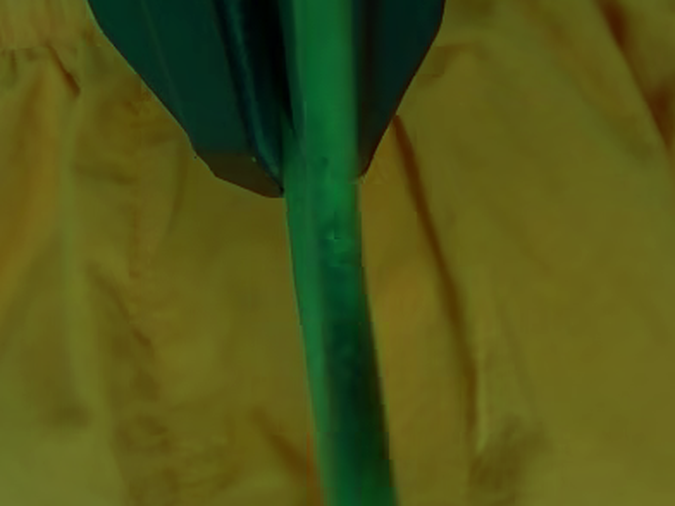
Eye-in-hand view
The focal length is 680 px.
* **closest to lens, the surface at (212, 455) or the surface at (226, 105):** The surface at (226, 105)
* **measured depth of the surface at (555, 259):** 131 millimetres
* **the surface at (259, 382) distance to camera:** 131 millimetres
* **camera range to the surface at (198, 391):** 133 millimetres
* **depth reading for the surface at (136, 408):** 133 millimetres
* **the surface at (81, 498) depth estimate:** 134 millimetres
